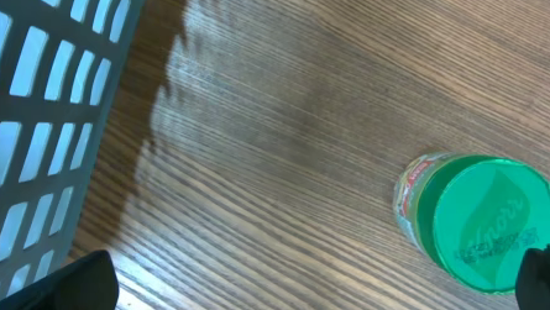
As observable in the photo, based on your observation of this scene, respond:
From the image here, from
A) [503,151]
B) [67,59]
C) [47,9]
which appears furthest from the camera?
[503,151]

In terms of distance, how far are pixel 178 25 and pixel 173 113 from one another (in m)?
0.060

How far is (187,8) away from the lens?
27.7cm

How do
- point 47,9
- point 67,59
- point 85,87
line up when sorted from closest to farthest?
point 47,9
point 67,59
point 85,87

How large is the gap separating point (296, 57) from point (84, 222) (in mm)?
181

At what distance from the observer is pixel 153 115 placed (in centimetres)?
28.1

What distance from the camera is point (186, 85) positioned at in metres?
0.278

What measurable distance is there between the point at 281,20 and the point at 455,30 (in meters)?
0.122

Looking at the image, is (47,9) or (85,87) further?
(85,87)

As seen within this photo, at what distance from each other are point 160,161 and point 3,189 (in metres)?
0.114

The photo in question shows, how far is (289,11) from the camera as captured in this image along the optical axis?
0.271 meters

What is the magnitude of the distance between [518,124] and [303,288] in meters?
0.187

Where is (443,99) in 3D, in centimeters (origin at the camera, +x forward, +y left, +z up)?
(26.5, -11.6, 3.8)

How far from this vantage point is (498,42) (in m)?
0.261

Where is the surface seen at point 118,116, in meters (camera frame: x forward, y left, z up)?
(0.282, 0.105, 0.026)

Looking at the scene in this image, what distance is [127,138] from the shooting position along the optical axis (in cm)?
28.2

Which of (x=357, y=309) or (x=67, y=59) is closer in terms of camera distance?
(x=67, y=59)

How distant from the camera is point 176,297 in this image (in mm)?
284

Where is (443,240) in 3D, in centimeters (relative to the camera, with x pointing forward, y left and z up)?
(18.5, -8.0, -4.1)

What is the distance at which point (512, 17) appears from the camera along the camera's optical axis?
0.853 ft

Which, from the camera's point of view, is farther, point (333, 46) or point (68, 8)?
point (333, 46)

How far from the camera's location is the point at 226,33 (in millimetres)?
275

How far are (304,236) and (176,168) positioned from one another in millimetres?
98
